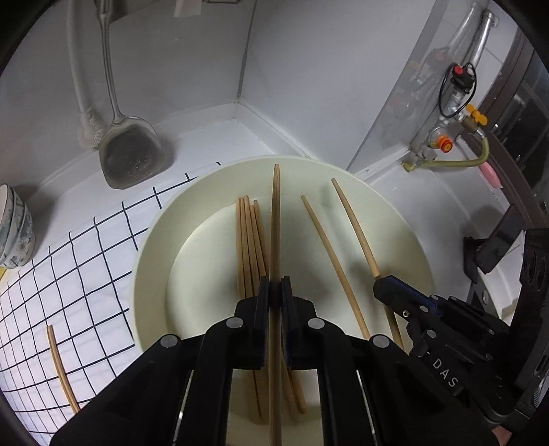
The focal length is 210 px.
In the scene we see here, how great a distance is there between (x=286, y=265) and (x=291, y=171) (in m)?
0.106

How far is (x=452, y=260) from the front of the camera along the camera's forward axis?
0.317m

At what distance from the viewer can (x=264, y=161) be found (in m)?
0.217

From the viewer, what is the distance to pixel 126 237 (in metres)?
0.208

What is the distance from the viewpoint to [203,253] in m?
0.207

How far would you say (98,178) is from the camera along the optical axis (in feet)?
0.819

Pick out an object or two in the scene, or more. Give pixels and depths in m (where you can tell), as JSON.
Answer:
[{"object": "checked cloth", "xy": [86, 274]}, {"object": "loose chopstick", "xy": [62, 371]}, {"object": "cream bowl", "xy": [395, 233], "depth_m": 0.227}]

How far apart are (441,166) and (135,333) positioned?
1.874 feet

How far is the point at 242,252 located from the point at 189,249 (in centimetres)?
5.6

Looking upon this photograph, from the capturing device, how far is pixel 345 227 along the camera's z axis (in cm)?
26.1

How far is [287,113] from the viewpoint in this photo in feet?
0.966

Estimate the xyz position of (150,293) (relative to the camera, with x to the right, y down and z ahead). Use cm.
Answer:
(-10.2, 5.3, 14.6)

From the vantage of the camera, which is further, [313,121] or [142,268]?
[313,121]

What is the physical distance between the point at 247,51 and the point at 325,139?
0.225m

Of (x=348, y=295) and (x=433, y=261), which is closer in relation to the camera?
(x=348, y=295)

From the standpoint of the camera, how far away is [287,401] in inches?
5.62

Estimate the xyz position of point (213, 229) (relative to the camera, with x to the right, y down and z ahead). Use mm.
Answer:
(-66, 0, 223)

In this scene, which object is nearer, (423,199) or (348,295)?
(348,295)
